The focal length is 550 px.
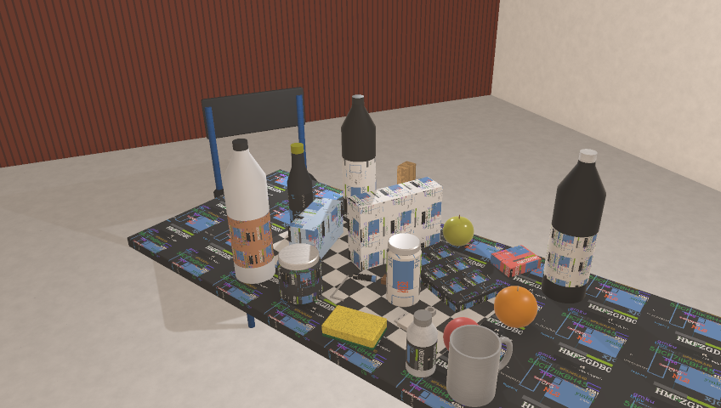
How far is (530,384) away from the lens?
924 millimetres

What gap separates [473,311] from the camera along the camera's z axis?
1096 mm

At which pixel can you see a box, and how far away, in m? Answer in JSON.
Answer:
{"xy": [515, 261], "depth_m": 1.212}

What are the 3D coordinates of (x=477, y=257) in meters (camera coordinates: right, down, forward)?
(0.269, 0.124, 1.273)

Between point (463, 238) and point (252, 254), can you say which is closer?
point (252, 254)

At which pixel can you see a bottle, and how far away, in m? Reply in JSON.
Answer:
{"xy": [358, 150], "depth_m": 1.377}

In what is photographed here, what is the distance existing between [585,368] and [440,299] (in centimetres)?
29.8

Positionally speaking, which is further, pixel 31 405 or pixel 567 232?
pixel 31 405

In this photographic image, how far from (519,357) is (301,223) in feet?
1.772

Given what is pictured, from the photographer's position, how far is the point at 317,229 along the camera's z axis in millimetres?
1226

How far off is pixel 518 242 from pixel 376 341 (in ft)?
6.472

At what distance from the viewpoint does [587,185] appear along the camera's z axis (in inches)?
39.85

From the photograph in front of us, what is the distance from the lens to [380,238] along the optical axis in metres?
1.216

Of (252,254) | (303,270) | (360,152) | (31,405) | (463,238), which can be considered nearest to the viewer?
(303,270)

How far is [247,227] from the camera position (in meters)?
1.131

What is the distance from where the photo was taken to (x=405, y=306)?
1103 mm

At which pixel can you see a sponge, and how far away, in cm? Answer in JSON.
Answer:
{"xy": [354, 327], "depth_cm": 101.8}

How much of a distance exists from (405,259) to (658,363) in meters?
0.476

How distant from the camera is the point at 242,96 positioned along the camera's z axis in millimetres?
2241

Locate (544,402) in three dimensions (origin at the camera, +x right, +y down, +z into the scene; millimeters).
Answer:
(296, 320, 890)
